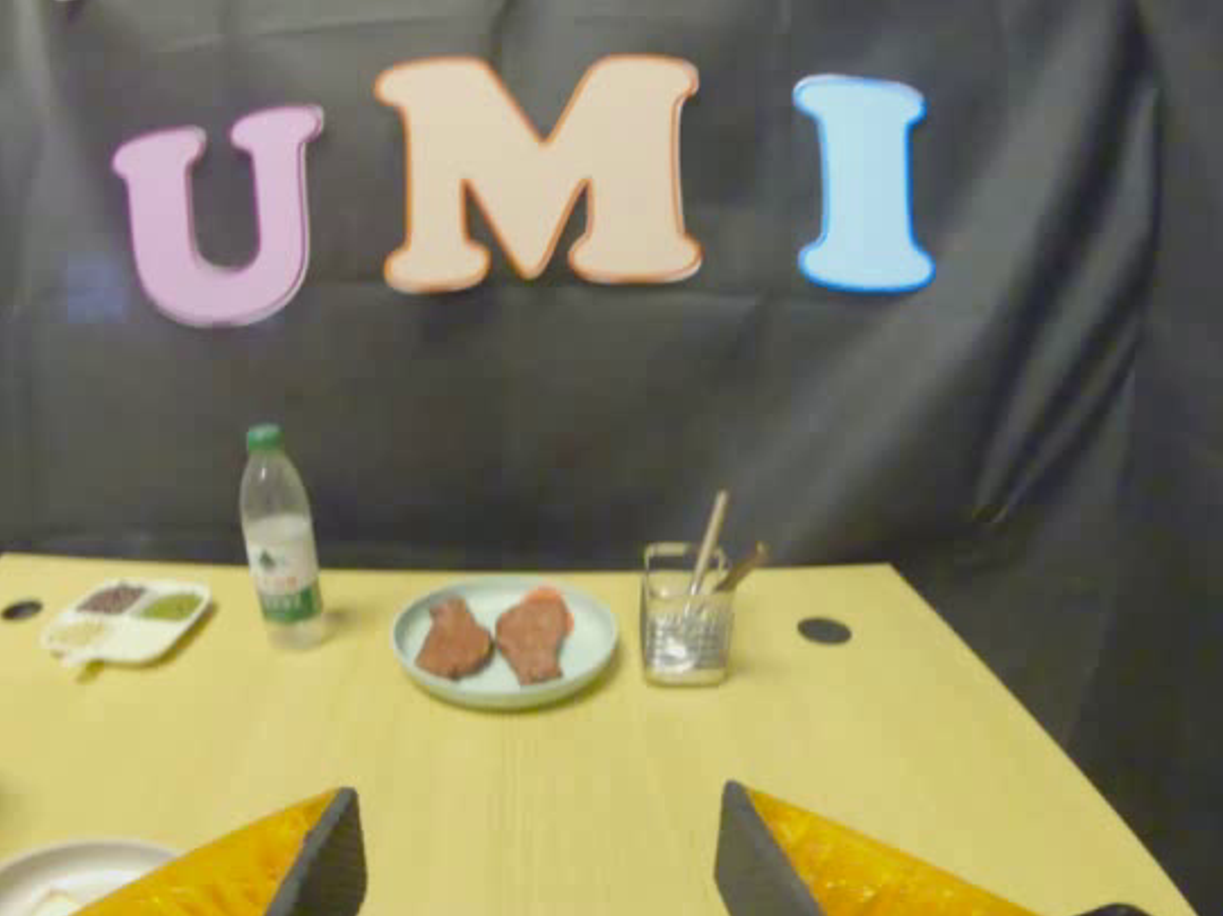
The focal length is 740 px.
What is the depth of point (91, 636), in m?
0.63
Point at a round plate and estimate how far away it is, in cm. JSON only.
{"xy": [493, 686], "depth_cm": 61.3}
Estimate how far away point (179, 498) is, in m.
0.91
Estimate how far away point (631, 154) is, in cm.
75.2
